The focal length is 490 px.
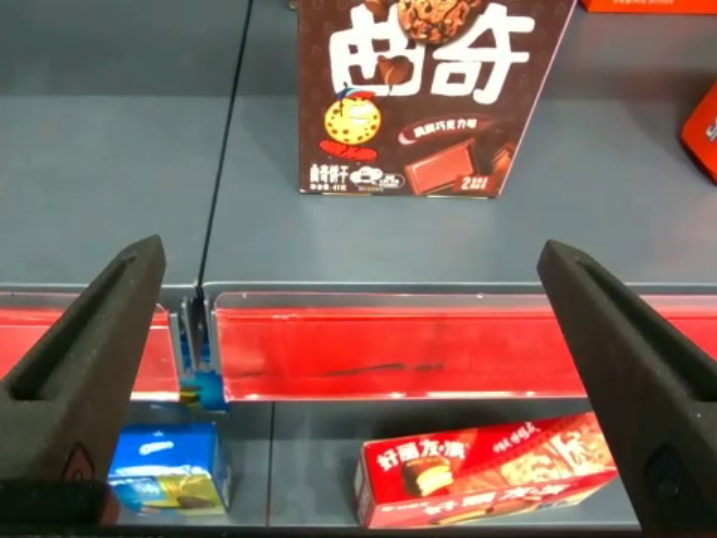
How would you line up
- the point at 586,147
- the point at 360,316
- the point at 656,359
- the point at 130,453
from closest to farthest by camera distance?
1. the point at 656,359
2. the point at 360,316
3. the point at 586,147
4. the point at 130,453

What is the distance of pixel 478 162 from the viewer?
0.803ft

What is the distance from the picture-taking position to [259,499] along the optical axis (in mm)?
570

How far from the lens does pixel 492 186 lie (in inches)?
10.03

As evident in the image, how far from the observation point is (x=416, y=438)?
1.686 feet

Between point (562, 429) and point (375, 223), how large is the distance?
1.322 feet

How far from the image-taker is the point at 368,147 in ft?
0.762

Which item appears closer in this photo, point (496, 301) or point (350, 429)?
point (496, 301)

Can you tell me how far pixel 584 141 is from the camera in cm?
29.3

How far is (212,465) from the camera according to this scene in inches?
18.81

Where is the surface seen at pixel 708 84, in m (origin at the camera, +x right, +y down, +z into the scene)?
(0.233, -0.124, 0.341)

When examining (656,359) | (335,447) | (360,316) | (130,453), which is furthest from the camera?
(335,447)

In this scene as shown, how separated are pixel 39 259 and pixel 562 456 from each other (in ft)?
1.662

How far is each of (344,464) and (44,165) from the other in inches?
19.14

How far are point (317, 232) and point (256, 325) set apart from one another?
53 mm

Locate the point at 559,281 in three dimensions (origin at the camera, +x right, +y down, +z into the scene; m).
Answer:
(0.047, 0.003, 0.118)

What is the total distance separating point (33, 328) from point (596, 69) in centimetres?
36.9

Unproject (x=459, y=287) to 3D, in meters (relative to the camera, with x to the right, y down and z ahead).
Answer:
(0.044, 0.008, 0.221)

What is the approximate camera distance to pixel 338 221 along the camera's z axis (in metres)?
0.238

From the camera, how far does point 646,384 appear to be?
86 mm

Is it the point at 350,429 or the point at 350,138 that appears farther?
the point at 350,429

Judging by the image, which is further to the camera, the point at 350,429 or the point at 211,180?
the point at 350,429

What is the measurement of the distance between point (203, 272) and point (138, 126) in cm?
11.3
